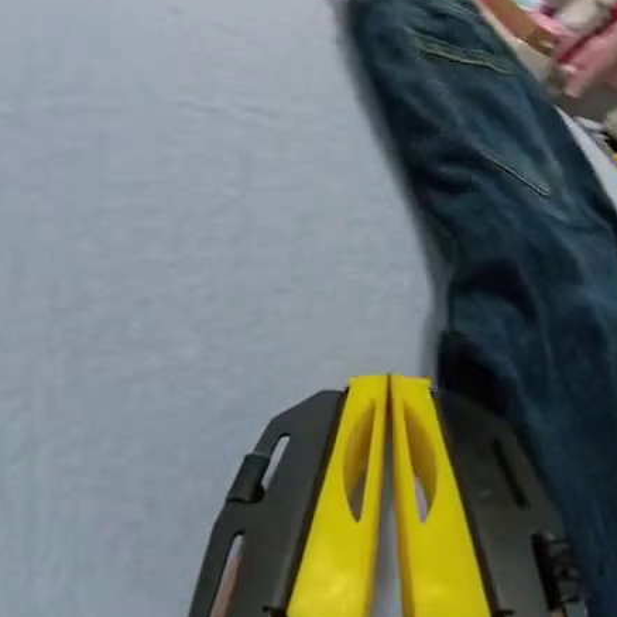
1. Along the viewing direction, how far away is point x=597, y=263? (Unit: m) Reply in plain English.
Roughly 0.309 m.
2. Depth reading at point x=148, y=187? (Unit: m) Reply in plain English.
It's 0.213 m away.
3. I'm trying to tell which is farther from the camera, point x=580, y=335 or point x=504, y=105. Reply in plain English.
Point x=504, y=105 is deeper.
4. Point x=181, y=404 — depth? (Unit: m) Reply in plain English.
Point x=181, y=404 sits about 0.168 m away.
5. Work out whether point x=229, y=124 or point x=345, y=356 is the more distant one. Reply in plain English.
The farther one is point x=229, y=124.
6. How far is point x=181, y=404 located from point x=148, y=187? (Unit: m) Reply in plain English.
Straight line: 0.122 m.
